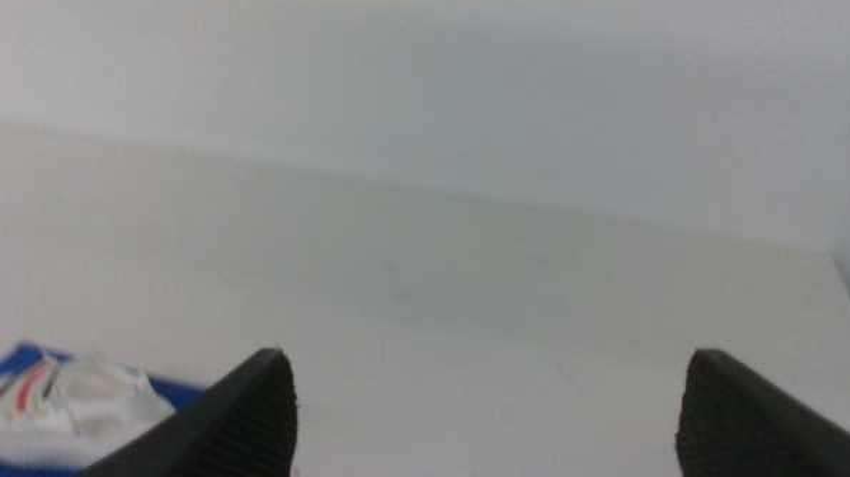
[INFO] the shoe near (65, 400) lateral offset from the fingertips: left by 23.2 cm
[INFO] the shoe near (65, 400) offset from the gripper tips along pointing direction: 21.2 cm
